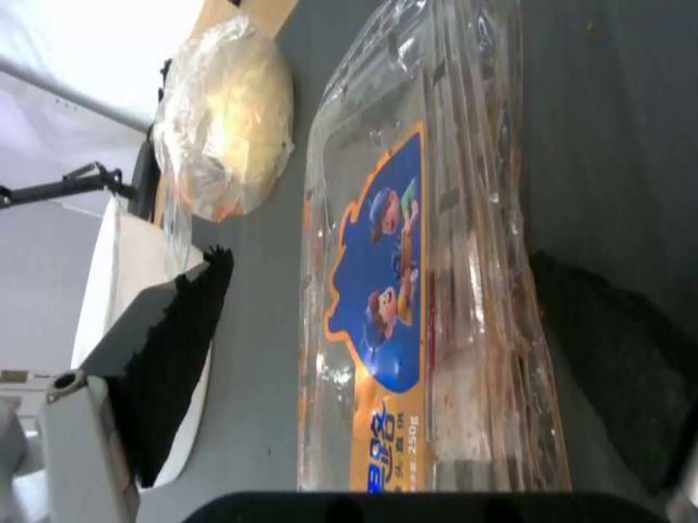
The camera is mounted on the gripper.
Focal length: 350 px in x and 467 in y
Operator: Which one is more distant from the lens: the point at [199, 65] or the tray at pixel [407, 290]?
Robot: Out of the point at [199, 65] and the tray at pixel [407, 290], the one further from the camera is the point at [199, 65].
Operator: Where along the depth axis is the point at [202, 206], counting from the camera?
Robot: The depth of the point at [202, 206] is 27.5 cm.
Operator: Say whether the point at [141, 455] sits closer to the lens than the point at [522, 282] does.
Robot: Yes
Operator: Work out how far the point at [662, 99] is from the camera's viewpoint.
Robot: By my estimate, the point at [662, 99] is 10.3 cm from the camera.
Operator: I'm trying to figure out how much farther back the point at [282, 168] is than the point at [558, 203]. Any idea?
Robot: From the viewpoint, the point at [282, 168] is farther than the point at [558, 203] by approximately 15.3 cm.
